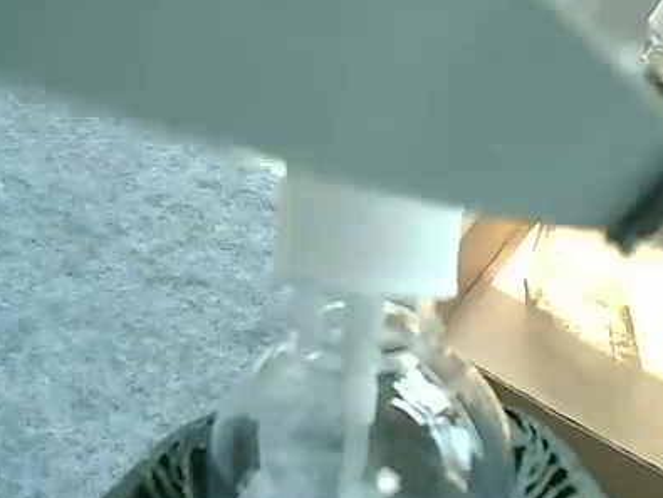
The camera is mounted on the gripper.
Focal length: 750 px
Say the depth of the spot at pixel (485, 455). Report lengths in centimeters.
9.8 centimeters
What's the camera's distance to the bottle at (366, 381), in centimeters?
9.1 centimeters
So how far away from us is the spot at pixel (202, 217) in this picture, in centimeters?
31.5 centimeters
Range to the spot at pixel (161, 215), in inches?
12.4 inches
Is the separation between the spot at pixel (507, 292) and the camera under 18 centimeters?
no
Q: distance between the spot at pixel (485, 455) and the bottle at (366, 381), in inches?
0.8 inches
